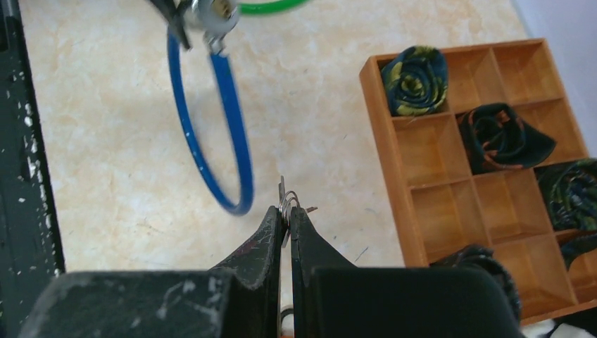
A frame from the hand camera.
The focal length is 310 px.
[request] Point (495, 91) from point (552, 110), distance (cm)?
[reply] 8.7
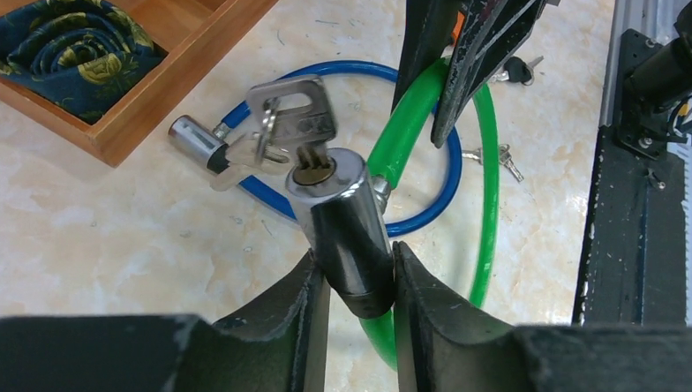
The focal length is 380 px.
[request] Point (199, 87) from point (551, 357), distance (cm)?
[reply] 35.4
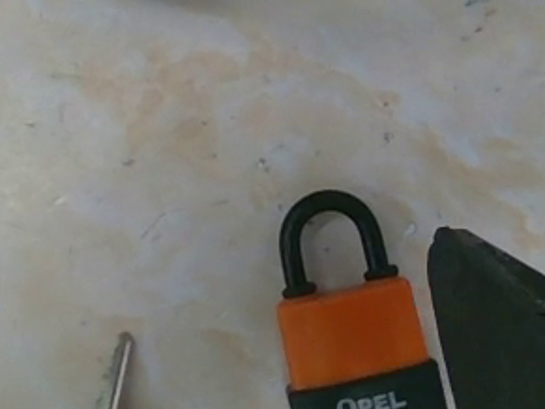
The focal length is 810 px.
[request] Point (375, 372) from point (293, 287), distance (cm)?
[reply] 3.5
